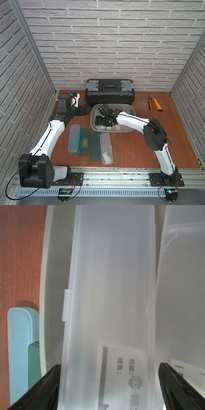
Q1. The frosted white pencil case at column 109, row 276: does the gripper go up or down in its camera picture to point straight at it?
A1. up

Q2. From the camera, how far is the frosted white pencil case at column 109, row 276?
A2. about 9.7 cm

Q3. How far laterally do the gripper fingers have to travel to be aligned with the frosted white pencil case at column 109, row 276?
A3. left by 0.4 cm

